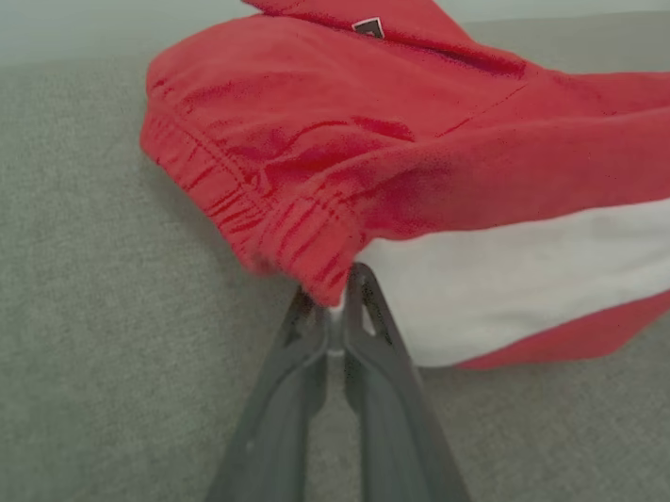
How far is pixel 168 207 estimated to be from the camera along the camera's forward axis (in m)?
0.159

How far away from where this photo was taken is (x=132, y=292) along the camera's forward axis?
137mm

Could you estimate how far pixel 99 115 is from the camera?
187mm

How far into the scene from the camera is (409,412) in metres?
0.067

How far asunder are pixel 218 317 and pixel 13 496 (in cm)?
6.2

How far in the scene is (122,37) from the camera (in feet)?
1.179

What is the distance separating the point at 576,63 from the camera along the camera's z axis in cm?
31.7

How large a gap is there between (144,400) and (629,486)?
13.5cm

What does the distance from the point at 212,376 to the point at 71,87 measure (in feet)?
0.509

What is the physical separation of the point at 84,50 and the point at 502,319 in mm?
378

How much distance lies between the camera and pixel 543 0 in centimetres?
53.4

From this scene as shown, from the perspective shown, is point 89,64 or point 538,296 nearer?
point 538,296

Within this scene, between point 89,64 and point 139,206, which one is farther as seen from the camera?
point 89,64

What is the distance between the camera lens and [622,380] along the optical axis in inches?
5.95

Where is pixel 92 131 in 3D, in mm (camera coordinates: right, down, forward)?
(-95, -47, 179)

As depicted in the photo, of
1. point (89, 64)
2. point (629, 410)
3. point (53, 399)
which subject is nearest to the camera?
point (53, 399)

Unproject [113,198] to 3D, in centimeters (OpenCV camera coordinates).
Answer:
(-7.6, -1.8, 15.8)

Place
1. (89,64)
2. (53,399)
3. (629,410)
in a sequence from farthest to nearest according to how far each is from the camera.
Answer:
(89,64) > (629,410) > (53,399)

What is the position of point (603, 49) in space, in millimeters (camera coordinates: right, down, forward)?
(205, -154, 345)

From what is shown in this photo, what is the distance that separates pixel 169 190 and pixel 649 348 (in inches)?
6.95

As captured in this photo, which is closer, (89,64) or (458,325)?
(458,325)

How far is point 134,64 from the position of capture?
0.725ft

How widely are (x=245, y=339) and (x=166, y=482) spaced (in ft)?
0.132
